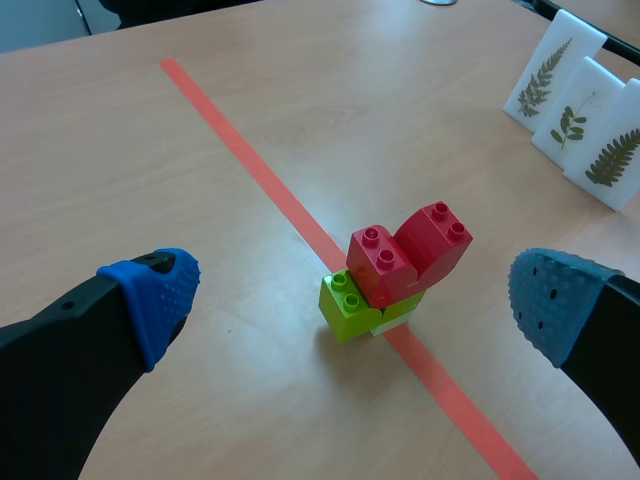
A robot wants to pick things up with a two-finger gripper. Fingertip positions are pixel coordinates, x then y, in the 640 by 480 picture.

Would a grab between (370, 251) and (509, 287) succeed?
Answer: No

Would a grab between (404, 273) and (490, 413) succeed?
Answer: No

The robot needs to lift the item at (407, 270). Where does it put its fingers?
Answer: [[365, 219], [423, 305]]

